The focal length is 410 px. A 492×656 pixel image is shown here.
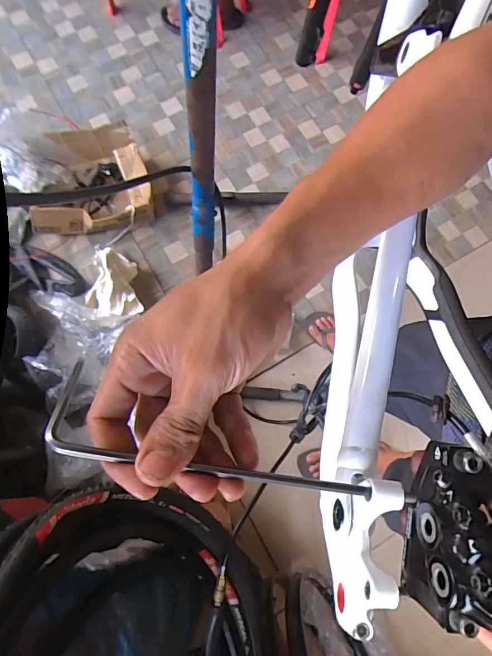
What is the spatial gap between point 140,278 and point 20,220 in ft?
1.384

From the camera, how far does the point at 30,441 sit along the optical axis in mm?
1239

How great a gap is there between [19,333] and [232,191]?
81.2 cm

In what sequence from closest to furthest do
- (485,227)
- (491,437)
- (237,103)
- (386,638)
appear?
(491,437), (386,638), (485,227), (237,103)

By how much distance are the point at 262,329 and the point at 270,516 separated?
1.159 m

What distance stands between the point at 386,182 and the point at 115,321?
1.110m

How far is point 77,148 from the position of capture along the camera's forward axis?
53.90 inches

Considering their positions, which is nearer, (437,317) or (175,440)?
(175,440)

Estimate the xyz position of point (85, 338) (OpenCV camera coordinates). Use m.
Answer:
(-0.481, 0.031, 1.225)

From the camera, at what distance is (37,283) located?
4.281 feet

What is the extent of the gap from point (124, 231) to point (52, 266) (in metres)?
0.258

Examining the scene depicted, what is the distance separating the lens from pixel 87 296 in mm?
1278

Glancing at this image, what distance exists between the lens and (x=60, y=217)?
130.0 cm

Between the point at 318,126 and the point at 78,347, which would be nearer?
the point at 78,347

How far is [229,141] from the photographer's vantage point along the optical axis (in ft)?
4.824

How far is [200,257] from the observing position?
0.881m

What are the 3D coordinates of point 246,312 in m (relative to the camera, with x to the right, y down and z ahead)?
(0.000, -0.008, 0.207)

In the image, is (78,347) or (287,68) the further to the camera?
(287,68)

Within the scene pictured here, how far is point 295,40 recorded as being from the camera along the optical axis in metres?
1.625

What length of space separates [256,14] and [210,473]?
2012 millimetres

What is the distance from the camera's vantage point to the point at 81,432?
3.660ft

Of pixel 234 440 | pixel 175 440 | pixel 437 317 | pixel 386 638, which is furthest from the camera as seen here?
pixel 386 638

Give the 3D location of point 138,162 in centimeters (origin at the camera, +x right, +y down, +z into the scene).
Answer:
(-35.1, -54.3, 133.5)
